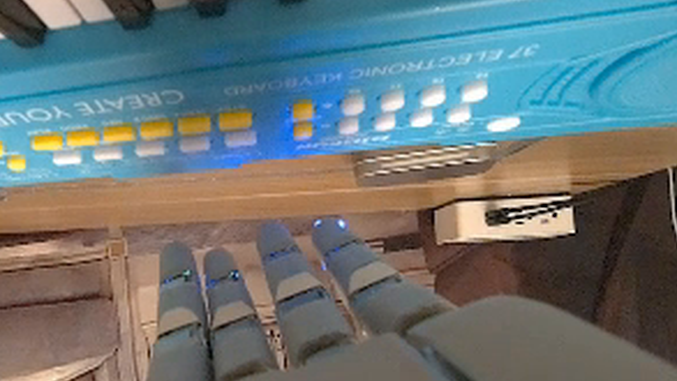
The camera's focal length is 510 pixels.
Judging from the image, how far is the surface at (618, 310) from the surface at (188, 148)?
(A) 62.6 cm
(B) 91.5 cm
(C) 42.8 cm
-> (B)
Judging from the image, how far is the surface at (91, 292) from the surface at (555, 199)?
(A) 104.9 cm
(B) 63.0 cm
-> (B)
Judging from the image, how far is the surface at (15, 93) from the surface at (534, 250)?
(A) 144.8 cm
(B) 30.7 cm
(C) 86.3 cm
(D) 51.4 cm
-> (C)
Does the surface at (555, 199) lie beyond 100 cm of the camera?
(A) Yes
(B) No
-> (B)
Depth to the surface at (91, 292), please.
(A) 106.7 cm
(B) 40.9 cm
(C) 172.3 cm
(D) 66.0 cm
-> (D)
Distance of the surface at (15, 93) from the lens?
(A) 13.1 cm
(B) 23.1 cm
-> (A)
Say which is nearer to the lens: the surface at (618, 310) or the surface at (477, 169).
(A) the surface at (477, 169)
(B) the surface at (618, 310)
-> (A)
